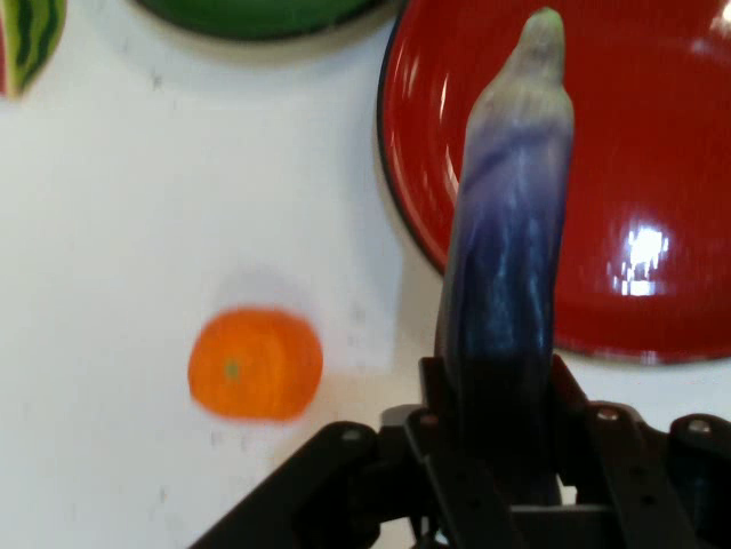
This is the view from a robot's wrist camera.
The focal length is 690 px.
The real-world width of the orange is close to 66 millimeters.
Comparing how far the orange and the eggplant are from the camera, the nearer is the eggplant.
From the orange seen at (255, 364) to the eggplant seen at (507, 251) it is 188 millimeters.
